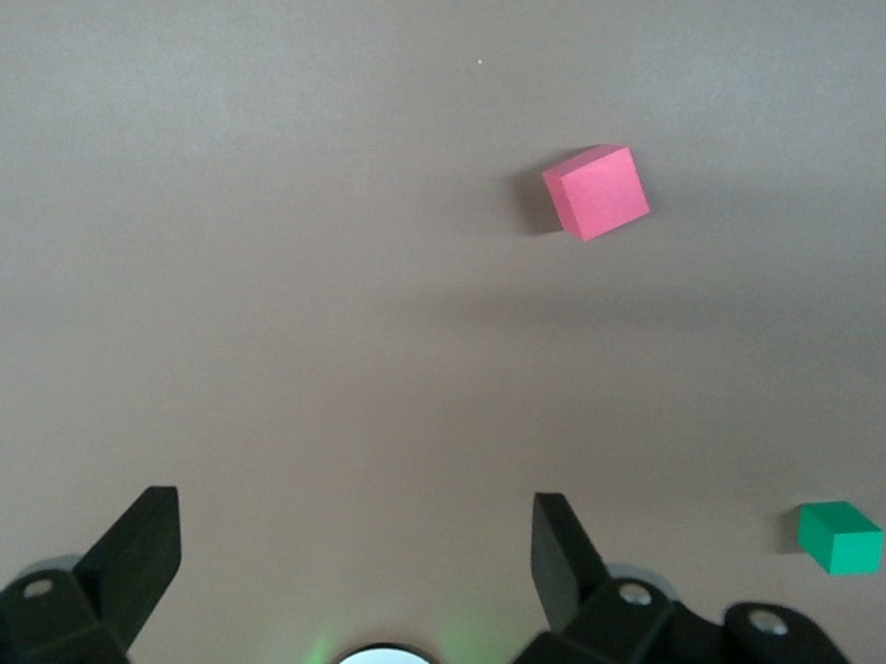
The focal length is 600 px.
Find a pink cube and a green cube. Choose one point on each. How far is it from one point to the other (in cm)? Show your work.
Pink cube: pixel (595, 191), depth ≈ 49.3 cm
Green cube: pixel (840, 536), depth ≈ 60.4 cm
Gap across the image ≈ 43.6 cm
Depth gap = 60.4 − 49.3 = 11.1 cm
Distance = √(gap across the image² + depth gap²) = √(43.6² + 11.1²) = 45.0 cm
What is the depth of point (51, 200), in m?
0.55
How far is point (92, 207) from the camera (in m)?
0.56
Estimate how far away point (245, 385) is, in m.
0.60
